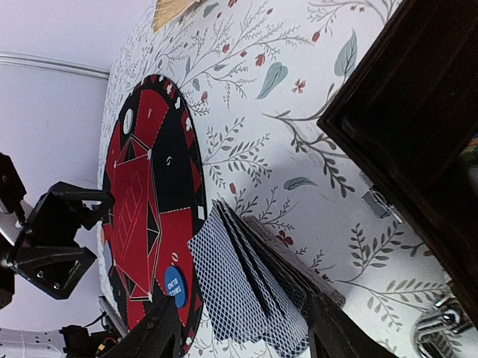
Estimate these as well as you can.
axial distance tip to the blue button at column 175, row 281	0.121 metres
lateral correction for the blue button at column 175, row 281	left
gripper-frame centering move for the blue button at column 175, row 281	0.072 metres to the left and 0.124 metres down
